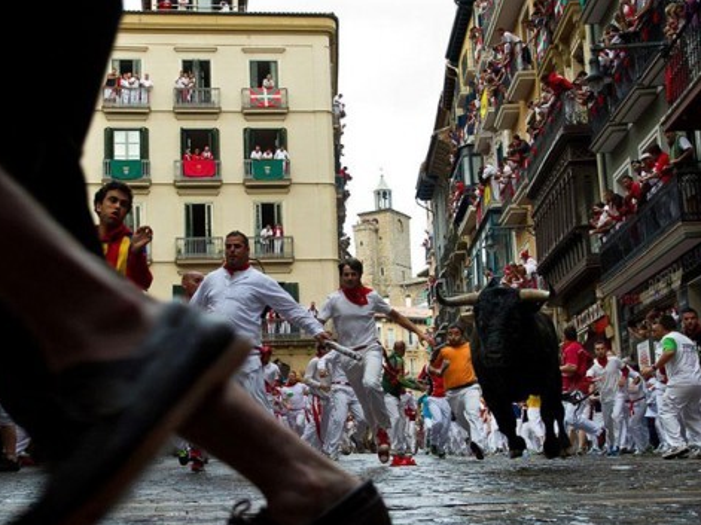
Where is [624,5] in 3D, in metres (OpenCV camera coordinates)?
(5.69, -5.35, 25.44)

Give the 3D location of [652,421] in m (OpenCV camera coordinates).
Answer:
(5.10, 2.69, 20.43)

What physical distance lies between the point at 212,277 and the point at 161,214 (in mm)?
39293

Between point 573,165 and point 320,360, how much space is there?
16.3 meters

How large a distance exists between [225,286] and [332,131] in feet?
135

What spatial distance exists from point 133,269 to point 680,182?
55.8ft

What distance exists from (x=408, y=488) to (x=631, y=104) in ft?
69.3

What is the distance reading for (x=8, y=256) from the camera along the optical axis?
1491 millimetres

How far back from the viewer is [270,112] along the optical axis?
5202 cm

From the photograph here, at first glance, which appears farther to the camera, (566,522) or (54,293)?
(566,522)

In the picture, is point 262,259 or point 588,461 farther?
point 262,259

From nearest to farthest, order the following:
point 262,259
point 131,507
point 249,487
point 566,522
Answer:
point 566,522
point 131,507
point 249,487
point 262,259

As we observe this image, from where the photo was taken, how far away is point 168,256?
1990 inches

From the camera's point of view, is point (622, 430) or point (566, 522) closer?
point (566, 522)

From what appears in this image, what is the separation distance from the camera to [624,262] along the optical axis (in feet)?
89.1

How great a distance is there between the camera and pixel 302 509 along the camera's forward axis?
1.95 metres

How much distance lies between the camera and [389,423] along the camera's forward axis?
46.6 feet

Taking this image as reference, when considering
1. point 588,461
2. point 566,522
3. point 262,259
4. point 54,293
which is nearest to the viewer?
point 54,293

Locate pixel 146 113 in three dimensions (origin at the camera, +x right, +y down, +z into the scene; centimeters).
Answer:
(-868, -633, 5150)

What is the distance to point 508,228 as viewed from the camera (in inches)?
1815

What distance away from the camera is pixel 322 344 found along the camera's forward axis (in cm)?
1196

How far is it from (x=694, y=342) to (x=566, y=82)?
17.3 meters

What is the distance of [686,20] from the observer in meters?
21.1
